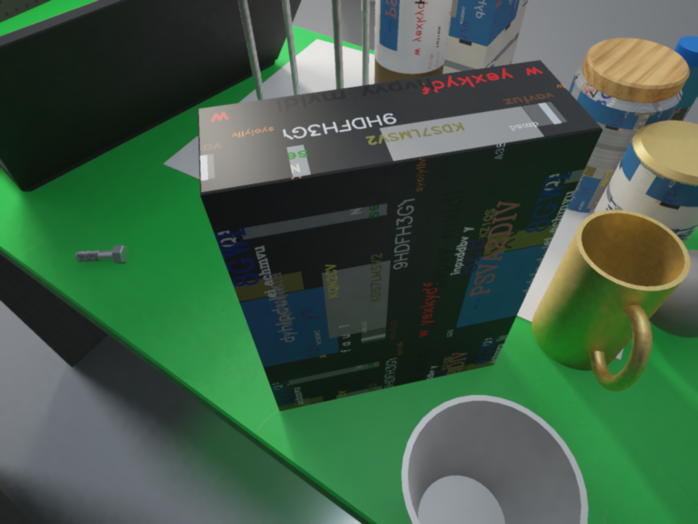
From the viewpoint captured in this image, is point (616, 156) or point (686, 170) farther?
point (616, 156)

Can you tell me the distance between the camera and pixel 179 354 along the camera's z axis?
38.3cm

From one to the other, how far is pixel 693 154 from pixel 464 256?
8.94 inches

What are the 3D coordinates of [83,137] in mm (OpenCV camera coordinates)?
(-271, -127, 490)

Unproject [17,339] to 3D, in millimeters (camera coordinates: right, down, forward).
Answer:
(-860, 201, 1244)

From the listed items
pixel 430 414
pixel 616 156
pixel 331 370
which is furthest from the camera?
pixel 616 156

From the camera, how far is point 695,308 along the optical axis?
336 millimetres

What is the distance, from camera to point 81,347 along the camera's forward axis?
3.888ft

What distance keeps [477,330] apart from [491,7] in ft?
0.880

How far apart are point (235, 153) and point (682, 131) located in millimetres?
350

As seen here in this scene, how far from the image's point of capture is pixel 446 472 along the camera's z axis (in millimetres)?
312

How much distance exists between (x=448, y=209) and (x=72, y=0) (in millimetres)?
876

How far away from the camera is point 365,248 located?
0.227m

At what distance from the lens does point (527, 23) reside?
2230mm

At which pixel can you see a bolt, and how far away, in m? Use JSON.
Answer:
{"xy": [107, 255], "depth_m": 0.435}

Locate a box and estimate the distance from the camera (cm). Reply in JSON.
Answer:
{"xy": [390, 220], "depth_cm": 21.6}

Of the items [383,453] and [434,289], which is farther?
[383,453]

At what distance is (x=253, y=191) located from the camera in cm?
18.6

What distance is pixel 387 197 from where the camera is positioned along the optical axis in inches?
8.04
